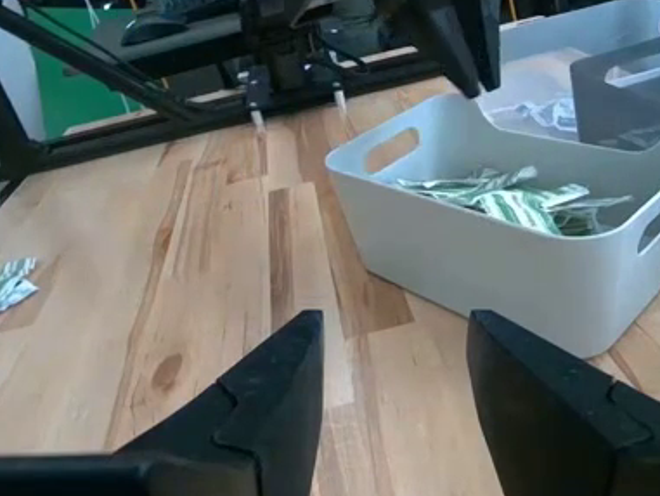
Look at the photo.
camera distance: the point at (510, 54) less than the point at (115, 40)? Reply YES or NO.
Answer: YES
